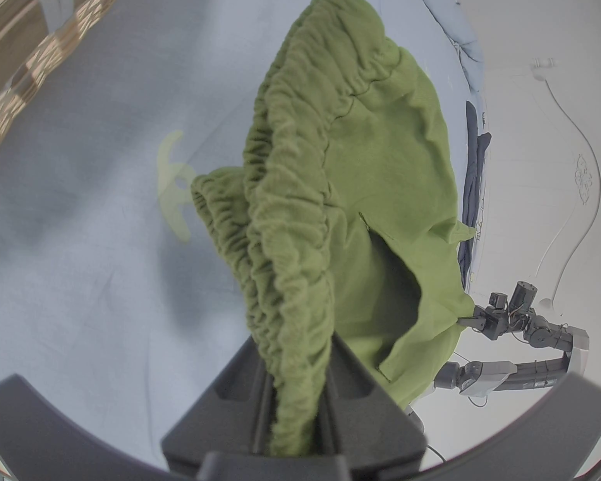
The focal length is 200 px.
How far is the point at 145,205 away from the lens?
0.081 metres

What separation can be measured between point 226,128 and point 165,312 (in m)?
0.110

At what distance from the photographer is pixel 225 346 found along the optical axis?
0.124m

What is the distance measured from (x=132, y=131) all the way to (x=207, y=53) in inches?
2.42

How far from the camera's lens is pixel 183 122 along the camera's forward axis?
0.268ft

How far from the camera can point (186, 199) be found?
0.093m

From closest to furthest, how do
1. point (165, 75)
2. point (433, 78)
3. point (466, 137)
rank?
point (165, 75)
point (433, 78)
point (466, 137)

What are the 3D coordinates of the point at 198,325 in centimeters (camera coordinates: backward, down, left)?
(-11.0, 5.3, 6.2)

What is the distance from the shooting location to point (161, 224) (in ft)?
0.288

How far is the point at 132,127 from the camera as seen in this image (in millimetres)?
68

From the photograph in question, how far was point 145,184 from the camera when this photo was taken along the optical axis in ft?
0.258

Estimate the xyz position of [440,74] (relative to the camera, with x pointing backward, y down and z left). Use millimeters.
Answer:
(-296, -358, -319)

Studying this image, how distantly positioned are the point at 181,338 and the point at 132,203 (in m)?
0.083

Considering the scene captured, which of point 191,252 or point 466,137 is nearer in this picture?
point 191,252

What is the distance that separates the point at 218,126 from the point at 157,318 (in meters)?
0.114

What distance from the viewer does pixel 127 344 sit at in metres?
0.085

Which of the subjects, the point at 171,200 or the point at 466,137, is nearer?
the point at 171,200

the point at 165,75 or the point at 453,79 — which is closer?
the point at 165,75

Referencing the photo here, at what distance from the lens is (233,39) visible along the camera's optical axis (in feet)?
0.265

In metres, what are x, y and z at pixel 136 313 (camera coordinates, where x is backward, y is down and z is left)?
(-0.086, 0.042, 0.089)

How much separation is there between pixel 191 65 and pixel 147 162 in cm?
5.9

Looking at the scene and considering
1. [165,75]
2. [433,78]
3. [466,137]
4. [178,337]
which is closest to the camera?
[165,75]

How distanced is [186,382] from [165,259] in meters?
0.092
